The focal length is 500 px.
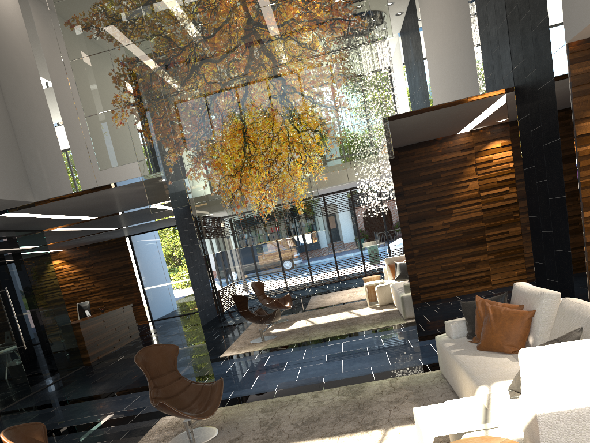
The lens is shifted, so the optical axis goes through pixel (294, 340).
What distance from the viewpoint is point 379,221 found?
20.4 feet

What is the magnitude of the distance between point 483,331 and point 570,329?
37.1 inches

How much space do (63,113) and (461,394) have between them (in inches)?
231

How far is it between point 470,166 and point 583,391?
7.43 m

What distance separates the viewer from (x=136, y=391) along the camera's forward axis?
23.4 feet

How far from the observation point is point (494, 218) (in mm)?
8850

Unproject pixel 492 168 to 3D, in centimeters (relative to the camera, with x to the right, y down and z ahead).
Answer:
(345, -300, 866)

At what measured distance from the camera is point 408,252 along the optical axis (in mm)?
9118

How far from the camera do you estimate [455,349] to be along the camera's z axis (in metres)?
4.30

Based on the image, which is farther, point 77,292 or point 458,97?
point 77,292

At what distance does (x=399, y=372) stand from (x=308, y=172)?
2.36 m

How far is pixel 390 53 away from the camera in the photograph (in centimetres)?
580

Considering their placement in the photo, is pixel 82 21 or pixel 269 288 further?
pixel 269 288

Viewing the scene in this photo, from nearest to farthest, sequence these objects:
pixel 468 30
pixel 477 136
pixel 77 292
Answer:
pixel 468 30, pixel 477 136, pixel 77 292

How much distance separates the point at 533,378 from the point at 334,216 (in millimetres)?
4288

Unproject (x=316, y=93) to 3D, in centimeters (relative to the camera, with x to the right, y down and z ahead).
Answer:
(22, -255, 512)

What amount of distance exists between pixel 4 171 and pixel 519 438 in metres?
6.41

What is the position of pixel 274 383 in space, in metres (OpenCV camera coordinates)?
(-0.25, 0.51, 6.03)

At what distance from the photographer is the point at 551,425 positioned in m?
2.19

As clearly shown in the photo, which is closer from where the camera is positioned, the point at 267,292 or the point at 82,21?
the point at 82,21

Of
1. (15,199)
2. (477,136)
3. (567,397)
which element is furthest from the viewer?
(477,136)

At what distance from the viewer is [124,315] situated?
12424 mm

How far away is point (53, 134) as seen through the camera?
20.9 ft
